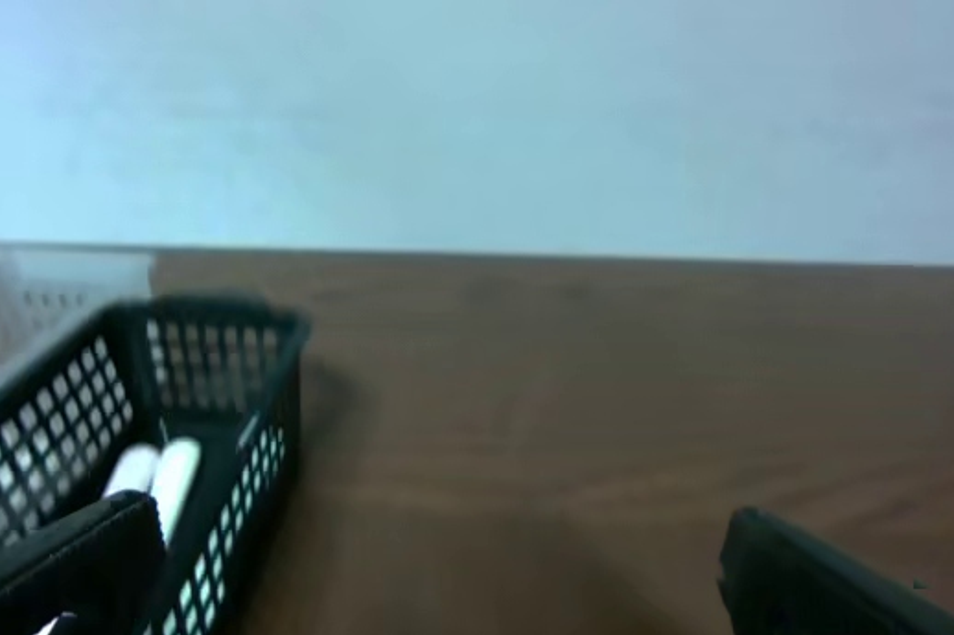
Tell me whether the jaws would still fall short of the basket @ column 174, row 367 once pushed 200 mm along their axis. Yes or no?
Yes.
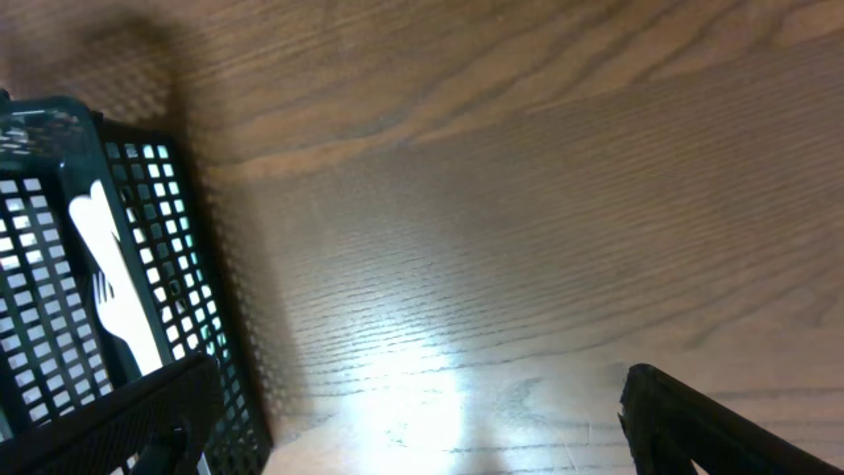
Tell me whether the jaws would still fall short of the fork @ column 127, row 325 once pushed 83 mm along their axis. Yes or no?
Yes.
